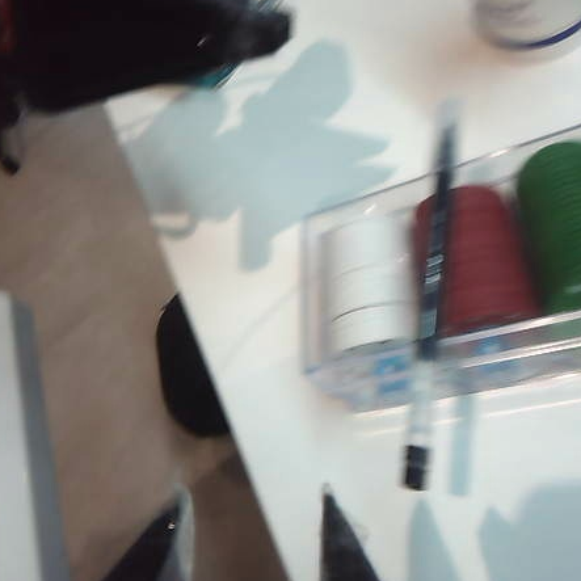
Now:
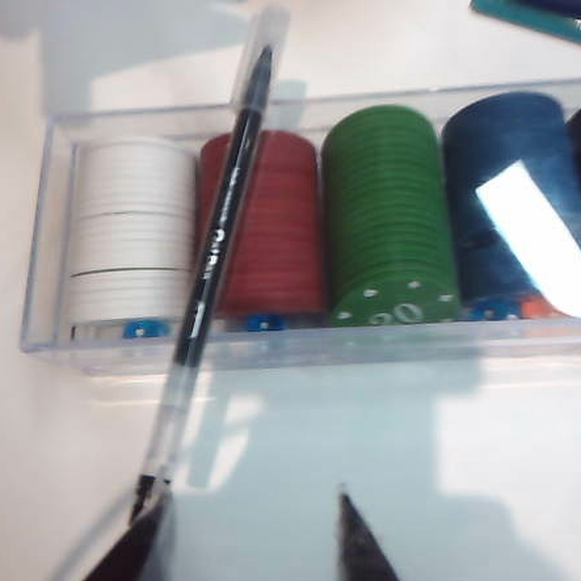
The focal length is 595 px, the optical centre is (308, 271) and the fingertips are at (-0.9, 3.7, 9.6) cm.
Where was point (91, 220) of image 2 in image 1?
[338, 279]
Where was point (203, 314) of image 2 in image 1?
[436, 318]
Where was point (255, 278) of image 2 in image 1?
[470, 295]
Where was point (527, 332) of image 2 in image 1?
out of view
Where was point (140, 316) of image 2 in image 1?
[383, 339]
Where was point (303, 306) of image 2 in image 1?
[516, 311]
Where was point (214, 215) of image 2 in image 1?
[427, 247]
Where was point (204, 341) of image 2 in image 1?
[439, 341]
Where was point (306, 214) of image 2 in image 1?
[504, 241]
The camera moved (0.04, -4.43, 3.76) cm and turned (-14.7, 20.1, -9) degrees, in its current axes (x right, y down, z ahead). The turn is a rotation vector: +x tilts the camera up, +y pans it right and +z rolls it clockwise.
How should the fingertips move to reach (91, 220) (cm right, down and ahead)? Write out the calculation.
Match in image 1: (338, 279)
Lens distortion: small
Without the rotation = (338, 279) rotated by (14.7, -20.1, 9) degrees = (132, 107)
Parallax in y = 107 - 220 = -113 px
Pixels from centre = 107 - 271 = -164 px
Depth = (focal length * move down - pixels from centre * move ahead) / parallax = (595 * (-4.43) - (-164) * 3.76) / (-113) = (-2635.85 - (-616.64)) / (-113) = -2019.21 / (-113) = 17.9 cm
Right of the camera = (x - centre x) * depth / focal length = (91 - 308) * 17.9 / 595 = -6.5 cm
Down from the camera = (y - centre y) * depth / focal length = (220 - 271) * 17.9 / 595 = -1.5 cm
Offset = (right, down, depth) - fingertips = (-6.5, -1.5, 17.9) - (-0.9, 3.7, 9.6) = (-5.6, -5.2, 8.3) cm
Between the fingers? no
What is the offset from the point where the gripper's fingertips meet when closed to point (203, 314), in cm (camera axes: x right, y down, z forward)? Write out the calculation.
Match in image 1: (436, 318)
Lens distortion: small
Without the rotation = (436, 318) rotated by (14.7, -20.1, 9) degrees = (228, 166)
Parallax in y = 166 - 314 = -148 px
Pixels from centre = 166 - 271 = -105 px
Depth = (focal length * move down - pixels from centre * move ahead) / parallax = (595 * (-4.43) - (-105) * 3.76) / (-148) = (-2635.85 - (-394.8)) / (-148) = -2241.05 / (-148) = 15.1 cm
Right of the camera = (x - centre x) * depth / focal length = (203 - 308) * 15.1 / 595 = -2.7 cm
Down from the camera = (y - centre y) * depth / focal length = (314 - 271) * 15.1 / 595 = 1.1 cm
Offset = (right, down, depth) - fingertips = (-2.7, 1.1, 15.1) - (-0.9, 3.7, 9.6) = (-1.8, -2.6, 5.5) cm
Between the fingers? no
